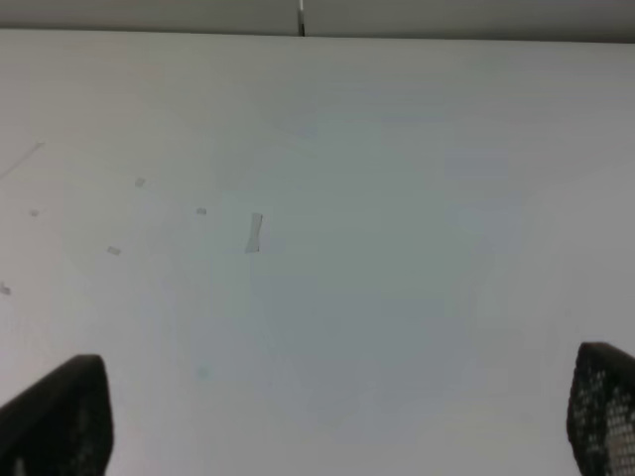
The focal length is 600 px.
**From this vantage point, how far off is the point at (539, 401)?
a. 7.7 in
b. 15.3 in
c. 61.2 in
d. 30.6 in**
b

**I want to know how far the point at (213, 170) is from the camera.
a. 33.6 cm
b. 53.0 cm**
b

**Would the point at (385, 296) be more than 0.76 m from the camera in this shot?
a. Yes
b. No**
b

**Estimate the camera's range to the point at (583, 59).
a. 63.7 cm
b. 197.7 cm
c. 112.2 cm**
a

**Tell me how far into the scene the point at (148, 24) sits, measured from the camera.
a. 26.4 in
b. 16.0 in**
a

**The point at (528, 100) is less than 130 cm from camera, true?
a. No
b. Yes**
b

